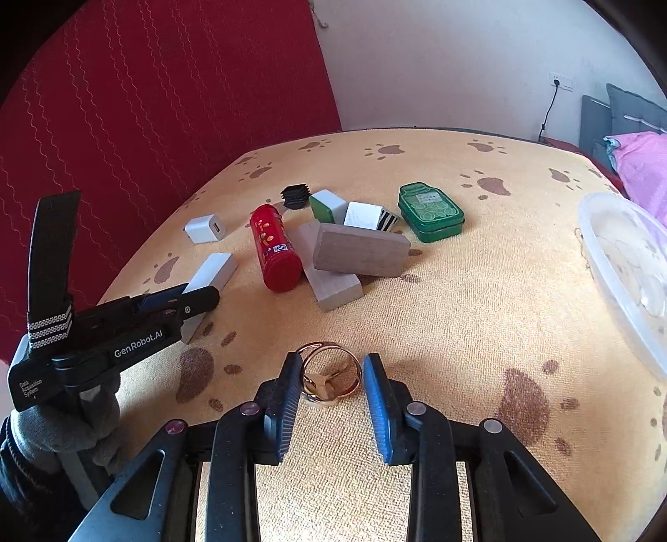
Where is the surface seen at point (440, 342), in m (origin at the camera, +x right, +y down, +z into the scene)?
(0.061, 0.028, 0.139)

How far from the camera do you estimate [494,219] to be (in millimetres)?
193

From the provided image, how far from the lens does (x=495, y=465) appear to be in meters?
0.048

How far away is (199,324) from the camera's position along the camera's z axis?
19.1 centimetres

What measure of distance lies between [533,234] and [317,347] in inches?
8.03

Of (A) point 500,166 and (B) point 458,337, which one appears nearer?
(B) point 458,337

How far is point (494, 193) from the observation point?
219 millimetres

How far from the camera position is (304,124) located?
2.983ft

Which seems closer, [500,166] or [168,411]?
[168,411]

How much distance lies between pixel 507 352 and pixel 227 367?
0.178 metres

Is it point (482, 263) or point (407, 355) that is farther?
point (482, 263)

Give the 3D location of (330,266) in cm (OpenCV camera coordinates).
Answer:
(-0.3, -1.7, 16.1)

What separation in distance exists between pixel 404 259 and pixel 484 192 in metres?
0.148

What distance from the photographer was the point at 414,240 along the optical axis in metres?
0.197

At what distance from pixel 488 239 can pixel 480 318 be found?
0.262ft

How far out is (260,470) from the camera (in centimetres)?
11.2

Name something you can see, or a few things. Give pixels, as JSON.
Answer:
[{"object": "gold ring", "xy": [332, 373]}, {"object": "clear plastic container", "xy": [625, 267]}]

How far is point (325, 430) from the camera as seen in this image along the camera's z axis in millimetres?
122
